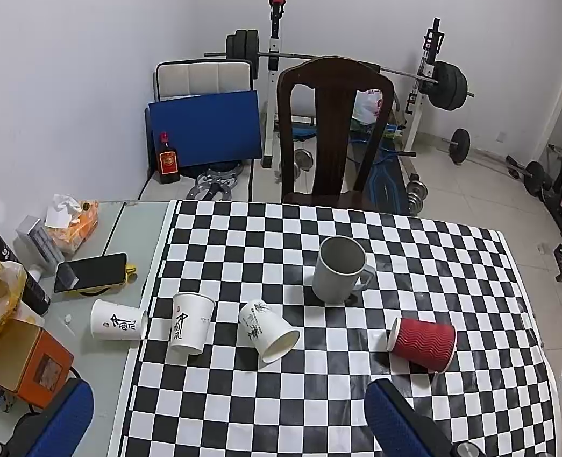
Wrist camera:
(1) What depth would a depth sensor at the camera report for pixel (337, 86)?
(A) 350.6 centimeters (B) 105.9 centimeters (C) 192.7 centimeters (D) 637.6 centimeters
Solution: B
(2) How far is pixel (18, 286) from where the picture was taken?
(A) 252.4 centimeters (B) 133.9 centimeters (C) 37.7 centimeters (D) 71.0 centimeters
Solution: C
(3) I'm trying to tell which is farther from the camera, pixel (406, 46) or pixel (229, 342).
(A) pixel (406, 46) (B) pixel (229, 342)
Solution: A
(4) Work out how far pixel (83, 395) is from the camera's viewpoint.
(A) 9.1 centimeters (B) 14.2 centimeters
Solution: A
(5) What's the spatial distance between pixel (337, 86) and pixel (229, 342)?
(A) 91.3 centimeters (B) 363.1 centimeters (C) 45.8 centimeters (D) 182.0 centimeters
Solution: A
